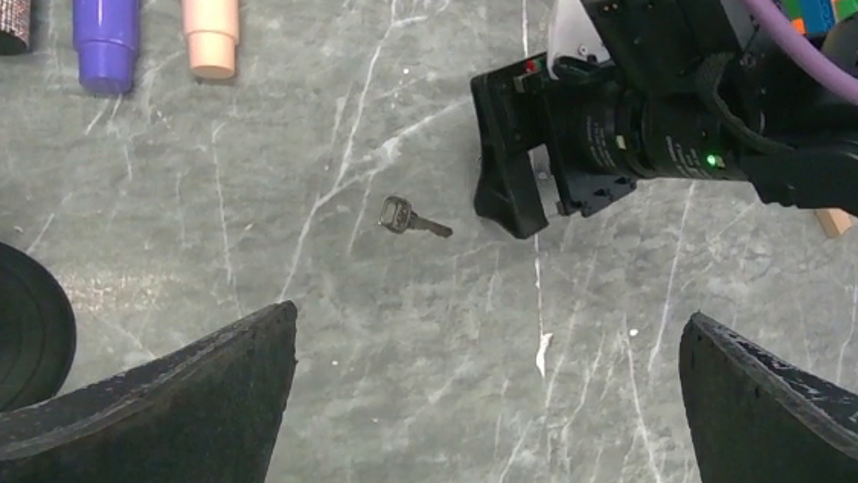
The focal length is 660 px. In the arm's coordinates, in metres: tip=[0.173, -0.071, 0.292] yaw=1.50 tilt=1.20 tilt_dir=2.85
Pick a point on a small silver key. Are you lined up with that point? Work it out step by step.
Small silver key: pixel (400, 220)
Where the gripper would land if it went straight down: (273, 376)
Gap right in the picture ~ 0.072 m
Gap up in the picture ~ 0.107 m
Picture right, in the arm's axes = (cos(yaw), sin(yaw)) = (cos(1.50), sin(1.50)) = (0.071, 0.997)
Picture up, in the arm's axes = (-sin(yaw), cos(yaw)) = (-0.997, 0.071)
Move = gap right * picture right + gap up * picture up = 0.072 * (0.071, 0.997) + 0.107 * (-0.997, 0.071) = (-0.102, 0.079) m
Goal = tip + move = (0.173, -0.071) + (-0.102, 0.079) = (0.071, 0.008) m
Distance to move = sqrt((-0.102)**2 + 0.079**2) = 0.129 m
Lined up (within 0.02 m)? 0.129 >= 0.02, so no
